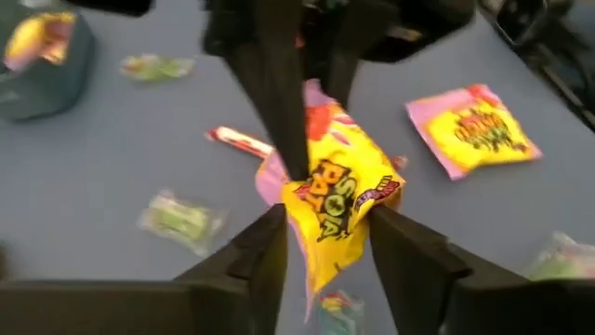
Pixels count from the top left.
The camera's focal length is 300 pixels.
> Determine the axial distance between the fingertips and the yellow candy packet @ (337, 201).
Roughly 1.2 centimeters ahead of the tips.
